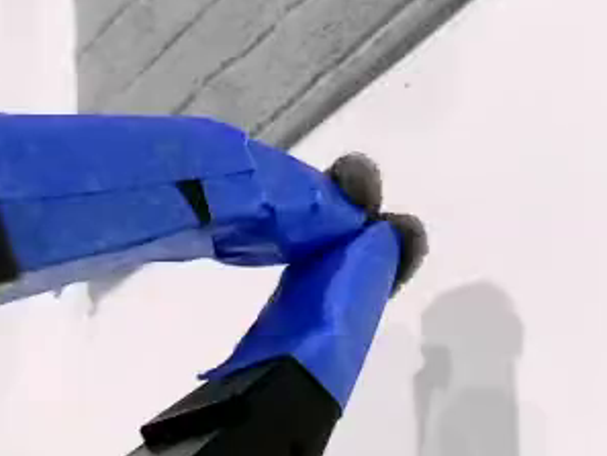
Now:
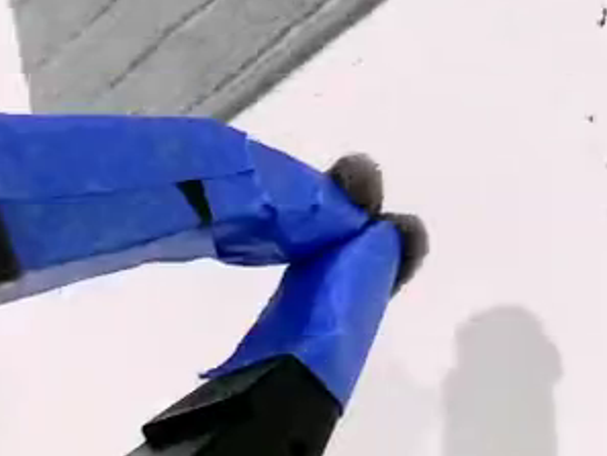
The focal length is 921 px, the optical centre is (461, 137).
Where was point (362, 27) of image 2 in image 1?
[395, 72]
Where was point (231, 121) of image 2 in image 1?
hidden
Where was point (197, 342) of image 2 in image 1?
hidden
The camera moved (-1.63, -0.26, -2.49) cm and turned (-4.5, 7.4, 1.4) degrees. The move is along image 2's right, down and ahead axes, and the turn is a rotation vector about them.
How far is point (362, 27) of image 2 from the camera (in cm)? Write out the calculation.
Match in image 1: (395, 72)
Lens distortion: small
With the camera's turn undone = (395, 72) rotated by (4.5, -7.4, -1.4) degrees = (270, 0)
Parallax in x = 270 − 362 = -92 px
Pixels from centre = 270 − 461 = -191 px
Depth = (focal length × move right − pixels from centre × move ahead) ÷ parallax = (921 × (-1.63) − (-191) × (-2.49)) ÷ (-92) = (-1501.23 − 475.59) ÷ (-92) = -1976.82 ÷ (-92) = 21.5 cm
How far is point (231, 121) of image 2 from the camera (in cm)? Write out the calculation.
Match in image 1: hidden, so can't triangulate
Estimated depth ≈ 22.9 cm
